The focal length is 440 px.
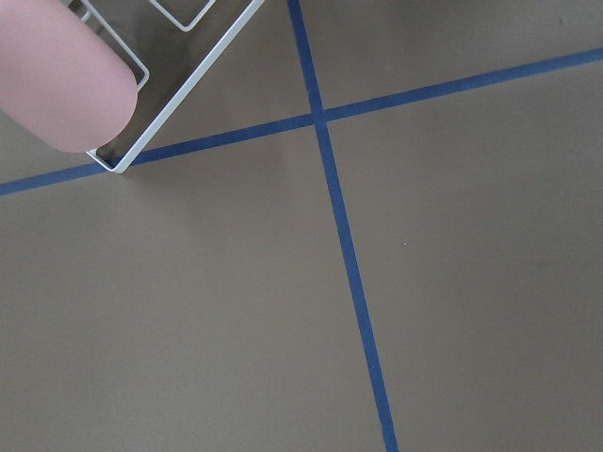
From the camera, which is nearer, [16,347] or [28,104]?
[28,104]

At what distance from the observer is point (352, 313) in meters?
0.363

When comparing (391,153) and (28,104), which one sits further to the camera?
(391,153)

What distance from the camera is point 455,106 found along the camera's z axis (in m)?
0.358

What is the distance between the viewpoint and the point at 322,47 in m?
0.362

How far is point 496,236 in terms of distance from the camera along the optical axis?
0.357 m

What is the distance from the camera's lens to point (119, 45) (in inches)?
14.47

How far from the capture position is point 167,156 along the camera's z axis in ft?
1.210

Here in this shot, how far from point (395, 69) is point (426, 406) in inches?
10.97

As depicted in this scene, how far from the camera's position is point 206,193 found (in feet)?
1.206

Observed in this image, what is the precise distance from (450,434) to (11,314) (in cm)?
38.4

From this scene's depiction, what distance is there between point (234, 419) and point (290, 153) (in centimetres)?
22.7

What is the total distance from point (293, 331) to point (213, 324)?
6.7cm

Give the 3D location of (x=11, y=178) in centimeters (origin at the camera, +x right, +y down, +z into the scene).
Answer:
(-24.9, -4.3, 37.5)

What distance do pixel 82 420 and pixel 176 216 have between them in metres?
0.193

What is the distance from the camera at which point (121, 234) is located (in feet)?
1.217

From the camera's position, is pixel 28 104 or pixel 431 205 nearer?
pixel 28 104

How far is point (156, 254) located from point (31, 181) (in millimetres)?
125

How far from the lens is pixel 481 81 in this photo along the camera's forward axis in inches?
14.05

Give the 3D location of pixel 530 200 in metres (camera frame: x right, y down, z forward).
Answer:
(0.186, -0.023, 0.356)

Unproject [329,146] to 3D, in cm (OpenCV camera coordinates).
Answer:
(2.3, -6.8, 36.3)
